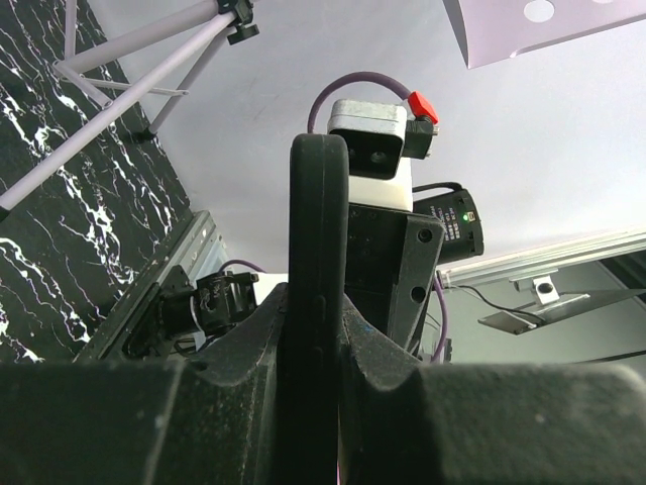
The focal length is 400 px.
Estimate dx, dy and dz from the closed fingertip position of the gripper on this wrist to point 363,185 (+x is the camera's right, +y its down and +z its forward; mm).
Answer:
(32, -55, 95)

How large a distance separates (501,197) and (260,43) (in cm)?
52.8

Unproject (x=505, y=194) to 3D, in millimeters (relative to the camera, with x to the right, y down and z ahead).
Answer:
(371, -100, 770)

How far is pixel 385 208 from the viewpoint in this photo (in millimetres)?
239

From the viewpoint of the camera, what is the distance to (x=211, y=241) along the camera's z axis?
813mm

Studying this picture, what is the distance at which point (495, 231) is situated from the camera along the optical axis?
0.821m

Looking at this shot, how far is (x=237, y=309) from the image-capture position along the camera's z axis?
531mm

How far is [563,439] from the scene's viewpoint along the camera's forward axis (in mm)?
30

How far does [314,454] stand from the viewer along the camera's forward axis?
91mm

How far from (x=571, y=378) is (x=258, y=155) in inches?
29.30

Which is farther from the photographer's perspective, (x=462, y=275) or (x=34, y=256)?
(x=462, y=275)

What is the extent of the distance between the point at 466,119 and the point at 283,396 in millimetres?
702

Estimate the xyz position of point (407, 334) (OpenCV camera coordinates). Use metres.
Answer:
(0.048, 0.047, 0.208)

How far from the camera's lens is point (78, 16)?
0.571 meters

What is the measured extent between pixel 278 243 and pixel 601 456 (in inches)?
33.19

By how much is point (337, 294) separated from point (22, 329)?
40.1 cm

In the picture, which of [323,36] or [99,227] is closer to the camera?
[99,227]

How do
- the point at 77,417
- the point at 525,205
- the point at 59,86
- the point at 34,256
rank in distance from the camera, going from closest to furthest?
1. the point at 77,417
2. the point at 34,256
3. the point at 59,86
4. the point at 525,205

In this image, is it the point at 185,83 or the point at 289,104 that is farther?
the point at 289,104

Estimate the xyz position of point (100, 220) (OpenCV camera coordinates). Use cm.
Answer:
(-27.9, -3.2, 51.0)

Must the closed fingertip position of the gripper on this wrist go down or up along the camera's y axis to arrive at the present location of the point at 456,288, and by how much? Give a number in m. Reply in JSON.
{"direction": "down", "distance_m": 0.074}

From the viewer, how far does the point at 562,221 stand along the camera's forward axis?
80.0cm

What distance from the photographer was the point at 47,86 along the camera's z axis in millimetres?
477

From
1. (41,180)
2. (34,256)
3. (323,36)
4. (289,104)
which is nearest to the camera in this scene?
(41,180)

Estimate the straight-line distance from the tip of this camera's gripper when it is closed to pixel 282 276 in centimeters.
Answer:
42.3

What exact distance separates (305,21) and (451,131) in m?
0.310

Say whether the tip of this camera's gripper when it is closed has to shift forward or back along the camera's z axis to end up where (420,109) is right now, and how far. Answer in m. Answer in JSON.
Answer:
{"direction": "forward", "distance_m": 0.076}
